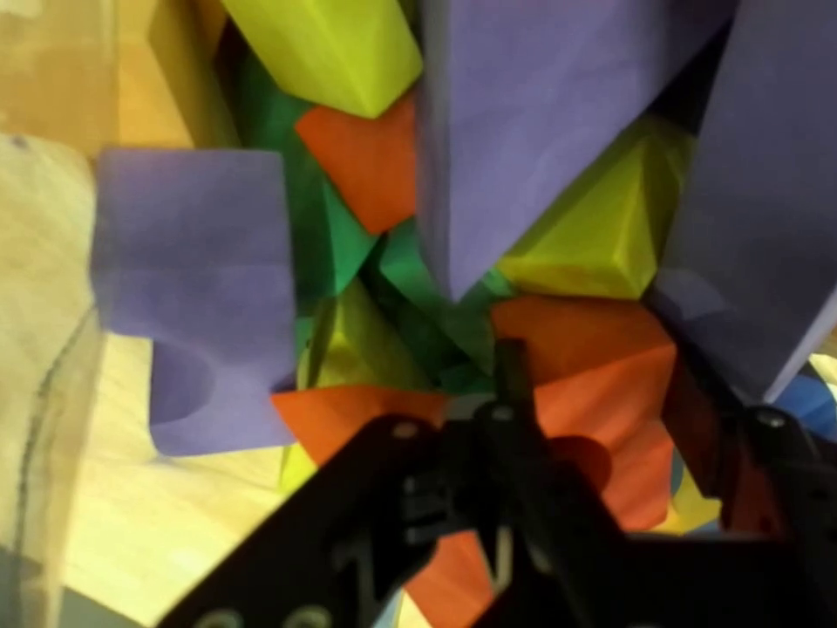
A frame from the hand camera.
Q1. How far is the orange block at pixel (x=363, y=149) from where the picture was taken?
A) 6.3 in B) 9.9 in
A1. A

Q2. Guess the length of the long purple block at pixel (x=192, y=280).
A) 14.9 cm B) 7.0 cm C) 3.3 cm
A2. B

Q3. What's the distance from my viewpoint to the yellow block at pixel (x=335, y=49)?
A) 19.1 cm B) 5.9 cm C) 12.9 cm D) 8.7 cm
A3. C

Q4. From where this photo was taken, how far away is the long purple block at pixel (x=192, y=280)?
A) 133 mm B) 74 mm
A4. A

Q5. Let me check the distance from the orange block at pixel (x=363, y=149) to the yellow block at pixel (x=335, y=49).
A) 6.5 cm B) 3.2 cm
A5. B

